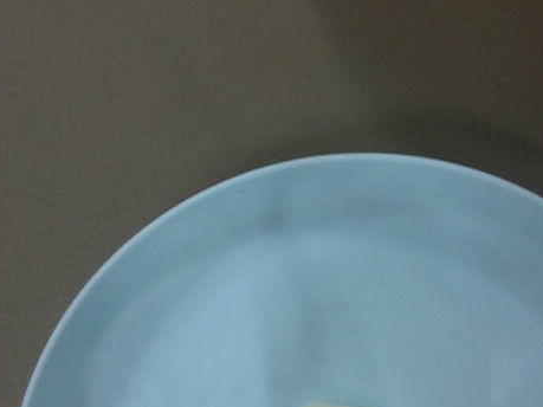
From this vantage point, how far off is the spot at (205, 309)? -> 15.9 cm
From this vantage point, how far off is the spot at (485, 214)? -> 14.5 cm
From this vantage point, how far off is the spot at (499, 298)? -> 15.2 cm
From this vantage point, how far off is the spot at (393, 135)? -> 16.2 cm
